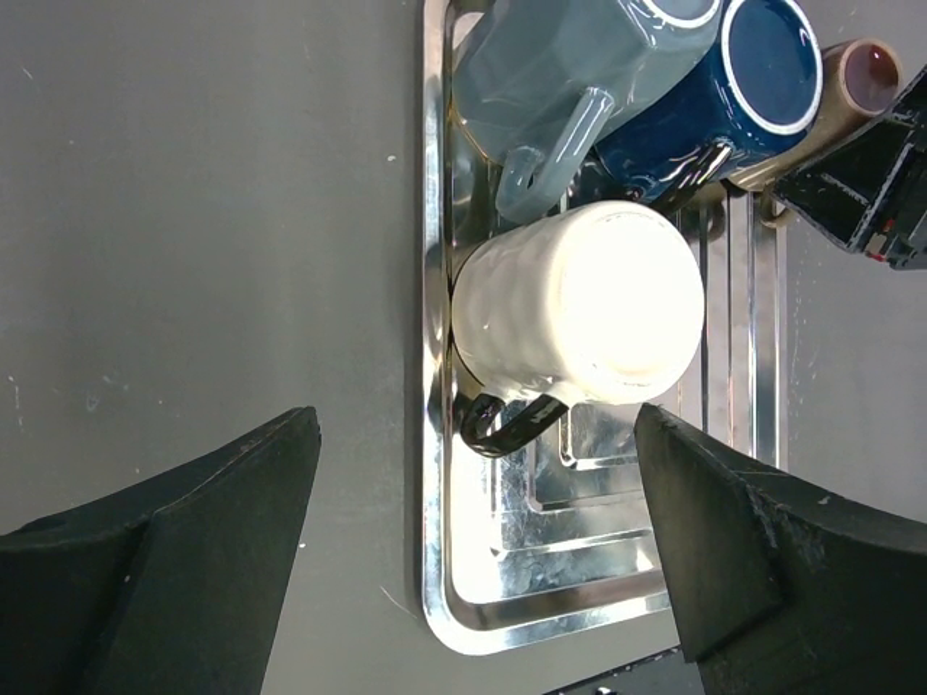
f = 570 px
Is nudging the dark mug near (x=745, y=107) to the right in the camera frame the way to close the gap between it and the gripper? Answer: no
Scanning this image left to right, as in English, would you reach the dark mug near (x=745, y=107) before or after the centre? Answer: after
